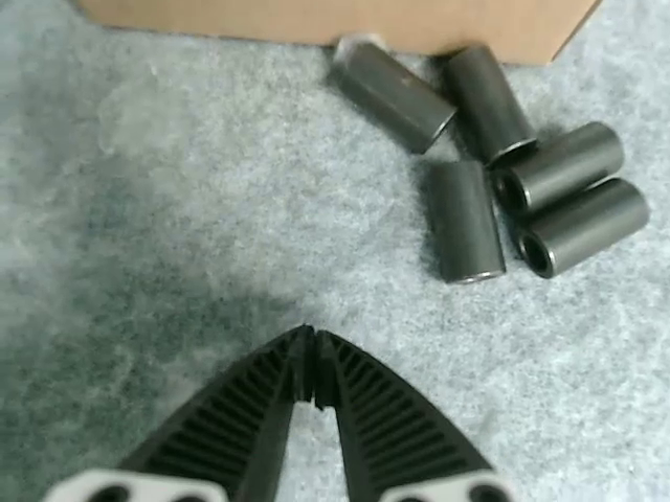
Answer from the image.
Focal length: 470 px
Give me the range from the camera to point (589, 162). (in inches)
5.4 in
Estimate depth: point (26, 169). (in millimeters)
142 mm
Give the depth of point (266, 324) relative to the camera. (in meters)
0.139 m
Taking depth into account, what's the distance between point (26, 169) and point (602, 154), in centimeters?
17.1 cm
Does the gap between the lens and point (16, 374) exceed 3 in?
Yes
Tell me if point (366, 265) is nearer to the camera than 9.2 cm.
No
